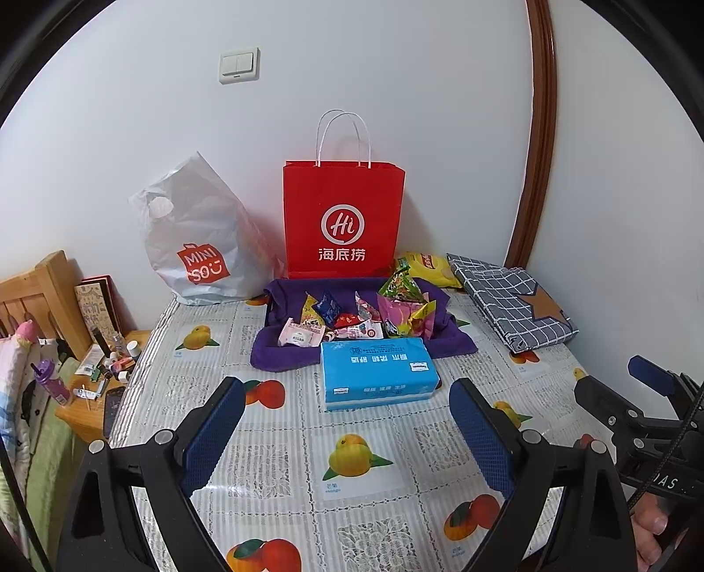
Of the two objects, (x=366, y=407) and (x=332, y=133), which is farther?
(x=332, y=133)

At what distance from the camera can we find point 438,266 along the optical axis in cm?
64.8

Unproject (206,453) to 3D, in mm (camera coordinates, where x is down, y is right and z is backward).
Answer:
(48, -46, -70)

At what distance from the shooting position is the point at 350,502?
24.8 cm

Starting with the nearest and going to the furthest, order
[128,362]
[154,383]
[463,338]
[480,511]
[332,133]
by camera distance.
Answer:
[480,511] < [154,383] < [463,338] < [332,133] < [128,362]

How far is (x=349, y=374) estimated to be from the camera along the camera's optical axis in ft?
1.11

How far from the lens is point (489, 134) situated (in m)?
0.54

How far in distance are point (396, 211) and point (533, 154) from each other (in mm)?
512

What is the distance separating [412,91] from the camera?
1.538 ft

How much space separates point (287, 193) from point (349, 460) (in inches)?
17.54

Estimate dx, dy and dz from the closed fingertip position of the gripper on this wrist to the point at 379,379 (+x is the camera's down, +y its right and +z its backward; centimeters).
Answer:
(5.9, 4.2, -20.7)

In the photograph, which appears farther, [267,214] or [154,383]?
[267,214]

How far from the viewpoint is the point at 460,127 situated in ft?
1.74

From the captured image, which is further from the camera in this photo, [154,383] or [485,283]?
[485,283]

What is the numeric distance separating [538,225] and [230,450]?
916 millimetres

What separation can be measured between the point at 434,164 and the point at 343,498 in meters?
0.69

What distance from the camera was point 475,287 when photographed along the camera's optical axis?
0.56m

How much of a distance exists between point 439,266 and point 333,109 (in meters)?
0.46

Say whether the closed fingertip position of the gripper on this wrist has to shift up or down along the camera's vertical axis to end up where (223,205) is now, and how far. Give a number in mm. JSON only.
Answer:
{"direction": "up", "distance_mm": 212}

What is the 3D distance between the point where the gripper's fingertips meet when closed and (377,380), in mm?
217

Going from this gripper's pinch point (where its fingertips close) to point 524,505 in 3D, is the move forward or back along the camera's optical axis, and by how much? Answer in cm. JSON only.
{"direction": "back", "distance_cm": 8.9}

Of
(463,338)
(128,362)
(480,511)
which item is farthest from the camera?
(128,362)

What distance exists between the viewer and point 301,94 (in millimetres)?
447

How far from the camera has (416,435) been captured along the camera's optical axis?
32.7cm

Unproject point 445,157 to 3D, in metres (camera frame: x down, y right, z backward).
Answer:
(-0.372, 0.247, -0.574)

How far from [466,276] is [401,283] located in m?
0.23

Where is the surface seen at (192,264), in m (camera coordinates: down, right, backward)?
(-0.083, -0.308, -0.471)
